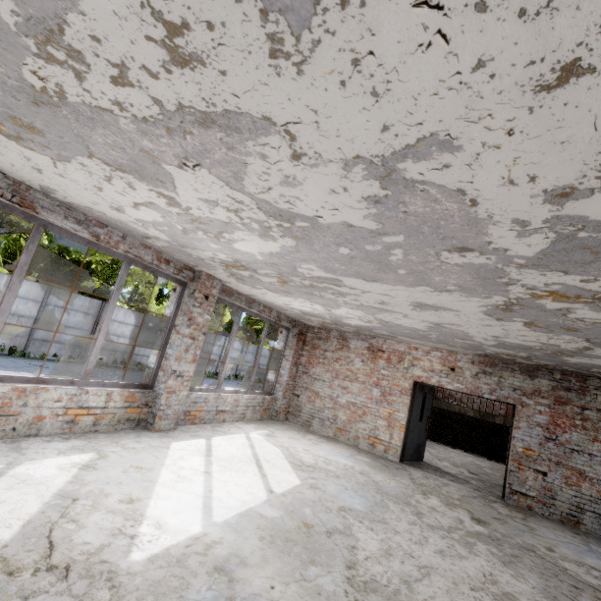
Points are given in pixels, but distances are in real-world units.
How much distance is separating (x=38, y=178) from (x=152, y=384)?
385cm

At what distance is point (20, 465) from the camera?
353cm

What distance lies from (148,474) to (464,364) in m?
7.62

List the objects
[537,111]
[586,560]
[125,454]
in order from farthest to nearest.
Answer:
1. [586,560]
2. [125,454]
3. [537,111]

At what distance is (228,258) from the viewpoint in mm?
5035

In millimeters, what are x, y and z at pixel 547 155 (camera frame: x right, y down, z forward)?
(1255, -735, 1613)

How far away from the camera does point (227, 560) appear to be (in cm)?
285

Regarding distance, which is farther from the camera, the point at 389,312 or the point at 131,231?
the point at 389,312

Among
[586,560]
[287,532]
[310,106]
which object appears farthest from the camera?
[586,560]

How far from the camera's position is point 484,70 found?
1288mm

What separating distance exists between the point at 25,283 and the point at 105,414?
1539 cm

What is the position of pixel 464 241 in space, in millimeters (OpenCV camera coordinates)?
(1378, -497, 2646)

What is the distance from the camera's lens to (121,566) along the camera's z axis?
2.47 meters

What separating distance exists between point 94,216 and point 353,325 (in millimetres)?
6177

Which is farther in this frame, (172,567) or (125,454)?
(125,454)

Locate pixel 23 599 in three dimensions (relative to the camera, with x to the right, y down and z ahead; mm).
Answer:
(-1792, 1931, 1993)

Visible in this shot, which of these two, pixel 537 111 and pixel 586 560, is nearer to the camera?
pixel 537 111

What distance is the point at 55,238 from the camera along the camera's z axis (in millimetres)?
73182

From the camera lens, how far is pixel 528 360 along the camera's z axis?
7.14 m

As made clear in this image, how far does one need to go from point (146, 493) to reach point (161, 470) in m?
0.69

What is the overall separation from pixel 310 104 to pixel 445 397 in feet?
57.0

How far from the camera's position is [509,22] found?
1.11 metres

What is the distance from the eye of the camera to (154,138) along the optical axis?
2.33m
